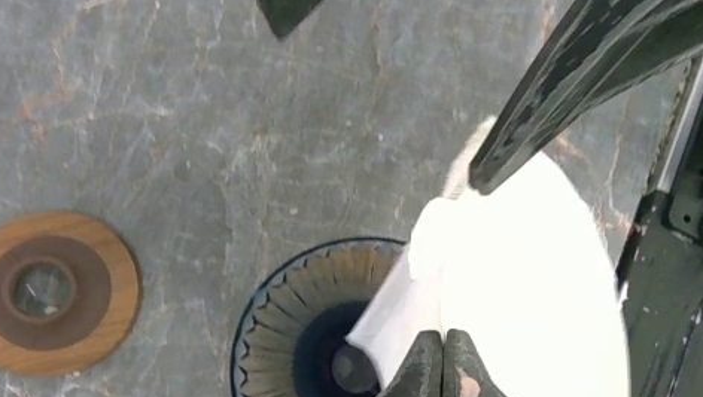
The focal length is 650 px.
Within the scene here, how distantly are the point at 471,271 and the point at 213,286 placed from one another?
0.310 m

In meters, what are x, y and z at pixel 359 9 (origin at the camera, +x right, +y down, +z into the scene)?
(0.008, -0.135, 0.484)

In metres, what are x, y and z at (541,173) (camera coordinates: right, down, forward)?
(0.045, -0.006, 0.148)

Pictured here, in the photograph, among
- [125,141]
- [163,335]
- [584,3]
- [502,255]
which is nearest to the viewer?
[584,3]

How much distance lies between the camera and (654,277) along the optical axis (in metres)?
0.441

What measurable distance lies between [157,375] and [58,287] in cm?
7.9

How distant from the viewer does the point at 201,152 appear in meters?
0.451

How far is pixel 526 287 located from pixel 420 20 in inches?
14.59

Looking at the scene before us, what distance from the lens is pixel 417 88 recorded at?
47.1cm

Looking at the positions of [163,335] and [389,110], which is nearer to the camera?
[163,335]

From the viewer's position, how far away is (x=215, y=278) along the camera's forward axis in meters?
0.429

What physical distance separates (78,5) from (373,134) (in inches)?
8.34

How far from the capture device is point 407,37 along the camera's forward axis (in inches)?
18.91

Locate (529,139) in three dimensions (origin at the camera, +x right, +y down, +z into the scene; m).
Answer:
(0.033, -0.011, 0.117)

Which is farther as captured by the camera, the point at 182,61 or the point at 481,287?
the point at 182,61

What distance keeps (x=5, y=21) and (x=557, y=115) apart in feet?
1.463

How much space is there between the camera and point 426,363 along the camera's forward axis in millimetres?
114

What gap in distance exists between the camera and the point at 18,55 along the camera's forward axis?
462 mm

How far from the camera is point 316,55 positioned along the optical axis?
0.473 meters

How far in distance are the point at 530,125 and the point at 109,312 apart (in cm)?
35.2

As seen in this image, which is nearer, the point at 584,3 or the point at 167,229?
the point at 584,3

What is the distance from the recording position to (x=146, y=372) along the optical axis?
413mm

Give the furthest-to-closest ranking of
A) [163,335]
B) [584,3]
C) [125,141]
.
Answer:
[125,141] > [163,335] > [584,3]
